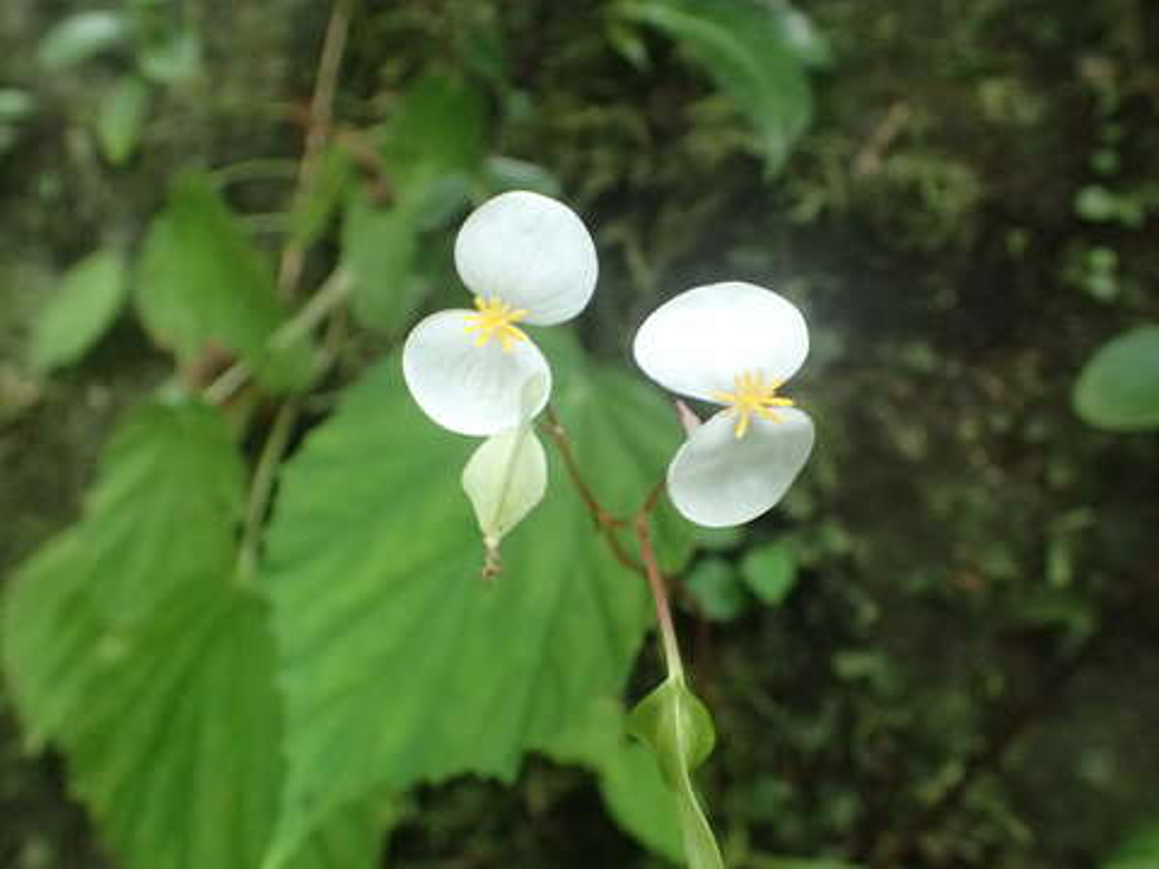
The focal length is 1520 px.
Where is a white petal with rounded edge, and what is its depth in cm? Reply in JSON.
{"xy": [720, 339], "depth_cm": 16.2}
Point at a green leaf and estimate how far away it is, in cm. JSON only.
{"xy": [213, 288], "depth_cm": 29.1}
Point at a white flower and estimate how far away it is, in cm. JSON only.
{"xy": [737, 380], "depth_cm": 16.2}
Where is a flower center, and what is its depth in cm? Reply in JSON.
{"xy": [754, 399], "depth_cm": 16.0}
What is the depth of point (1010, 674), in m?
0.261
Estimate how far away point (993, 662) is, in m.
0.262
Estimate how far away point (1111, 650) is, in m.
0.253
